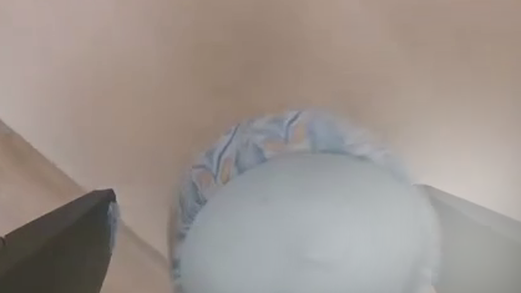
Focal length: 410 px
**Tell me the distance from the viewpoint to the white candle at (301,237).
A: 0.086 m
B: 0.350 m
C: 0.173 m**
A

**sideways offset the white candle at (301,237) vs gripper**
0.005 m to the right

